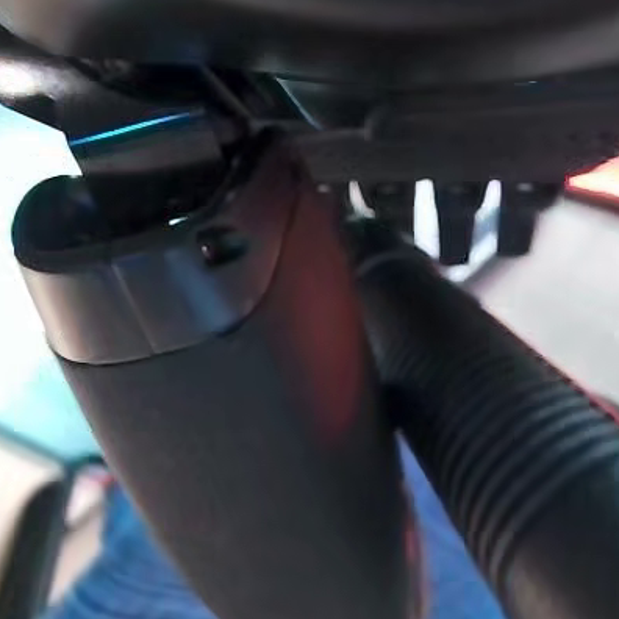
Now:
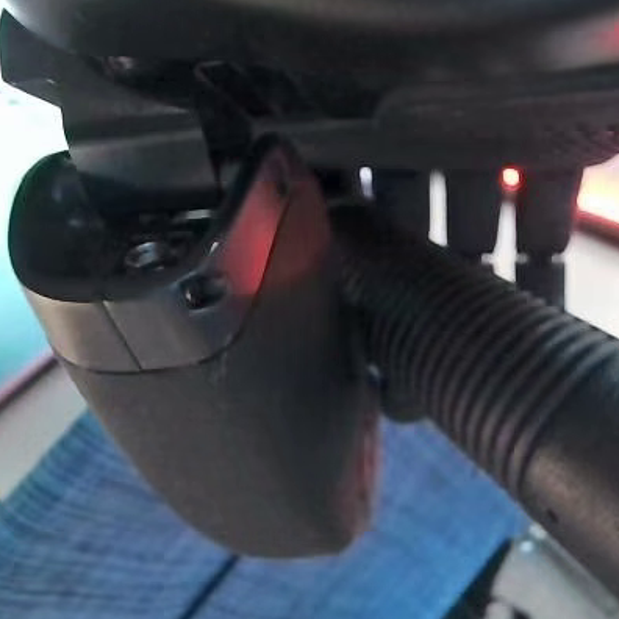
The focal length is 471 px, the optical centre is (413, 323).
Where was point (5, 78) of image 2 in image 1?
moved
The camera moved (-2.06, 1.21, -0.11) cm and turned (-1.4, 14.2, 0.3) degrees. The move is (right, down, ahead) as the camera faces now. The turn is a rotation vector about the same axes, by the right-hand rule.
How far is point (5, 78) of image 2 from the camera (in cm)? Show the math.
Same point in image 1: it moved, so can't triangulate
Depth ~ 5.4 cm
